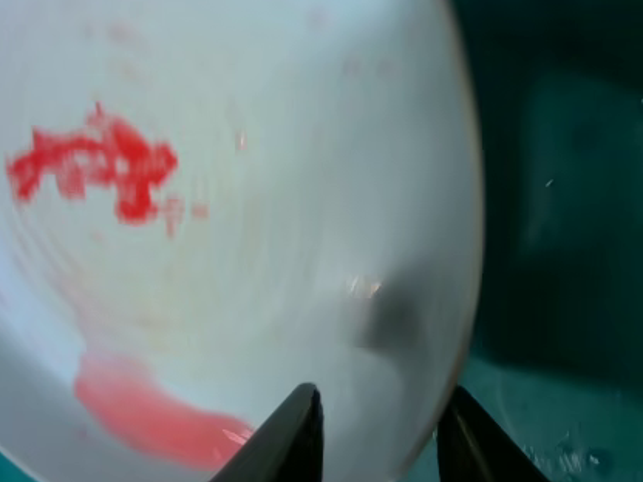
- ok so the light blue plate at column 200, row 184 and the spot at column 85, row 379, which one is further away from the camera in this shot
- the spot at column 85, row 379
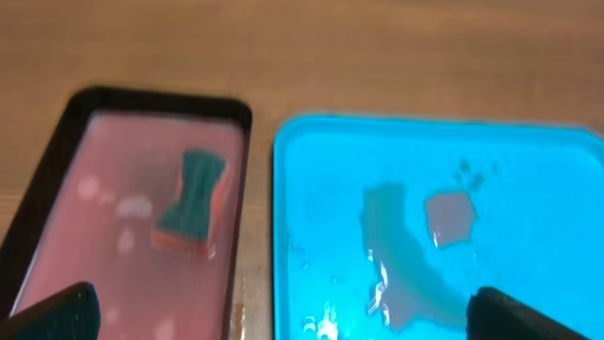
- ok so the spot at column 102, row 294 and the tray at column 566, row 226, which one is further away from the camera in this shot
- the tray at column 566, row 226
